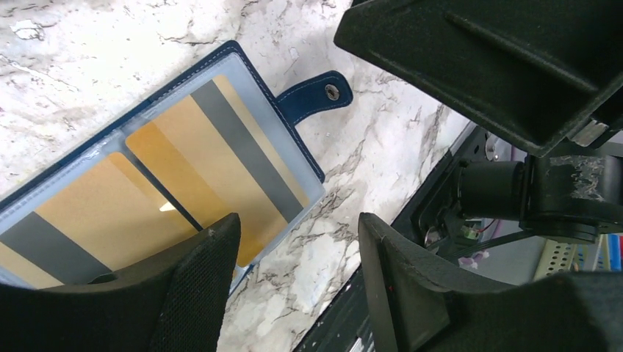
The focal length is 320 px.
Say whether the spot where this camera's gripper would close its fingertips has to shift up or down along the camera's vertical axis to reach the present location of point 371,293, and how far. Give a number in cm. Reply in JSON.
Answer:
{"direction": "down", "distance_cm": 2.5}

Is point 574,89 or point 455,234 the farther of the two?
point 455,234

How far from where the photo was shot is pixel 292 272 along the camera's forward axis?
8.21 inches

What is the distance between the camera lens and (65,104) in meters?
0.127

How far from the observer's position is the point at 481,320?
0.163 feet

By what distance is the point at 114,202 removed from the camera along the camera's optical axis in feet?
0.427

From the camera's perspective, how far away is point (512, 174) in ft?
1.007

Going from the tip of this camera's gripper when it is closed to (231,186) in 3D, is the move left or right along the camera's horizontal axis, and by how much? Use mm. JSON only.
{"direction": "left", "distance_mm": 36}

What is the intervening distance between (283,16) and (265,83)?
4.6 cm

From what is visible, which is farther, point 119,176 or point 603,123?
point 119,176

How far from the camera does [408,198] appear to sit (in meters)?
0.302

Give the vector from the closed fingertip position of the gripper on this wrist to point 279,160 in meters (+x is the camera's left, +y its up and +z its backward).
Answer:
(0.013, 0.030, -0.036)

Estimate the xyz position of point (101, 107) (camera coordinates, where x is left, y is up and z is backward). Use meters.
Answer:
(0.091, 0.031, -0.134)

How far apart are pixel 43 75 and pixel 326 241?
0.583ft

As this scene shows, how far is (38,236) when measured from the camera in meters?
0.114

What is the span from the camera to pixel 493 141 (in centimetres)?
41.6

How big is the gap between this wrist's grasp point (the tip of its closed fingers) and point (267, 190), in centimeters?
3.9

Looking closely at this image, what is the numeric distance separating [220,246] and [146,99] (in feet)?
0.261

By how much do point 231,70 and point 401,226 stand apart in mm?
206

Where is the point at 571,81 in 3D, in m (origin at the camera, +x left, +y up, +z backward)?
(-0.076, 0.029, -0.094)

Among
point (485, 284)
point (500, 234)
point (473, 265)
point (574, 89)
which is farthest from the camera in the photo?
point (500, 234)

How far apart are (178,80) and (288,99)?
0.212 feet

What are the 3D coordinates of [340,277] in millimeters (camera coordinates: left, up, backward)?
(-19, -74, -240)

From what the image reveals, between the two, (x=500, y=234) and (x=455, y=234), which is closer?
(x=455, y=234)

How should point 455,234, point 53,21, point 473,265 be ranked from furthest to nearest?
1. point 473,265
2. point 455,234
3. point 53,21

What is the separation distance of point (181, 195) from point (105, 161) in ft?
0.110

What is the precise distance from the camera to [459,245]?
360mm
